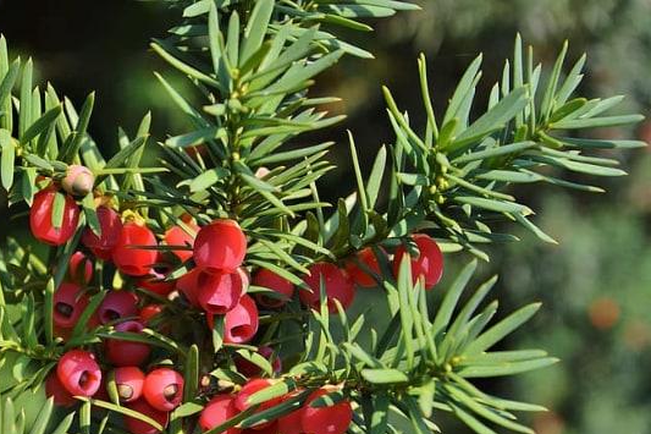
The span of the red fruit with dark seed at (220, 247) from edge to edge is 10 mm.
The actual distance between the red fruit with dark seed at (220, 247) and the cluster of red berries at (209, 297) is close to 12 mm.
